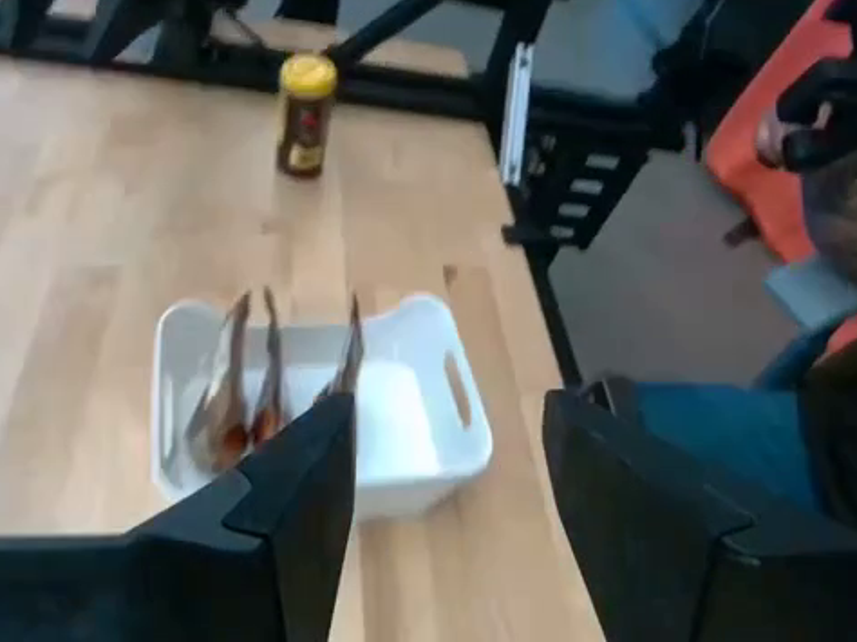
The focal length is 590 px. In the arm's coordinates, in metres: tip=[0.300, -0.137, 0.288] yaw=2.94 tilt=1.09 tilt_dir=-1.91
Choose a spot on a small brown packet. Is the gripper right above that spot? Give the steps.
Small brown packet: pixel (217, 443)
Going straight down, the gripper lands: below the picture
Offset right in the picture ≈ -0.056 m
Offset up in the picture ≈ 0.115 m
Picture right, in the arm's axes = (cos(yaw), sin(yaw)) = (cos(2.94), sin(2.94)) = (-0.980, 0.200)
Picture up, in the arm's axes = (-sin(yaw), cos(yaw)) = (-0.200, -0.980)
Move = offset right * picture right + offset up * picture up = -0.056 * (-0.980, 0.200) + 0.115 * (-0.200, -0.980) = (0.032, -0.124) m
Target = tip + move = (0.300, -0.137) + (0.032, -0.124) = (0.332, -0.261) m
Length of the move = sqrt(0.032^2 + (-0.124)^2) = 0.128 m
Lined up (within 0.02 m)? 0.128 >= 0.02, so no
